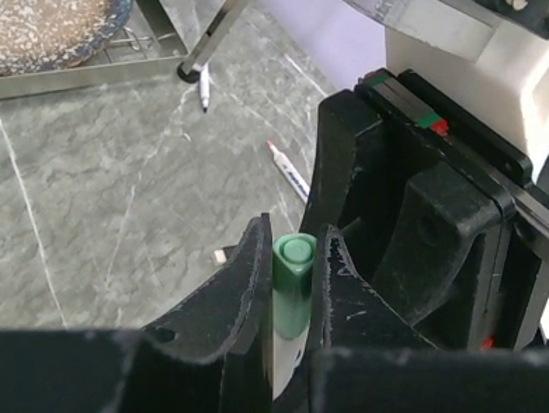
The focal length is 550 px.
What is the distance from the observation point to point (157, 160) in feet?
1.60

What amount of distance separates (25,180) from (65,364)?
0.41 meters

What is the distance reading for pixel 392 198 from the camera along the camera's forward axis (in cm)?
16.4

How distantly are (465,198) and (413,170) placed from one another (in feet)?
0.08

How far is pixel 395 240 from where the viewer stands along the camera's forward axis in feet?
0.46

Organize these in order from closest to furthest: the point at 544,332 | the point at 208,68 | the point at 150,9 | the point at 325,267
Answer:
the point at 325,267 → the point at 544,332 → the point at 150,9 → the point at 208,68

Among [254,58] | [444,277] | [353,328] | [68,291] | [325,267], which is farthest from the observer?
[254,58]

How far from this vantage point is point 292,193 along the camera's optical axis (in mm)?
565

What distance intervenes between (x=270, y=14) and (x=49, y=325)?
1.572ft

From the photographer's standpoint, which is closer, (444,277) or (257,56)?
(444,277)

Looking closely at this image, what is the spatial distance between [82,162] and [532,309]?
0.38 meters

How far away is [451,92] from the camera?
14.0 cm

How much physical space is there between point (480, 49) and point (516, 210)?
0.124 feet

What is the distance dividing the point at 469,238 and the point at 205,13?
56.6 centimetres

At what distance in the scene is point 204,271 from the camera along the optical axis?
1.512 feet

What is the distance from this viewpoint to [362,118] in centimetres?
14.8

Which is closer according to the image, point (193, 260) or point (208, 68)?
point (193, 260)

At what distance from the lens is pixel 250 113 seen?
0.59 metres

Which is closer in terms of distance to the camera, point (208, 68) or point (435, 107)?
point (435, 107)

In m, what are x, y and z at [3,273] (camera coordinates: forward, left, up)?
(0.376, 0.175, -0.043)

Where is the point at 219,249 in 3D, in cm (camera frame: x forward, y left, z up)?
(47.3, 4.5, -3.6)

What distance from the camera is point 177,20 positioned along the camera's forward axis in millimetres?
593

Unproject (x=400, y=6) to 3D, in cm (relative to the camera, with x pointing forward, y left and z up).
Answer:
(9.9, -2.4, 3.8)
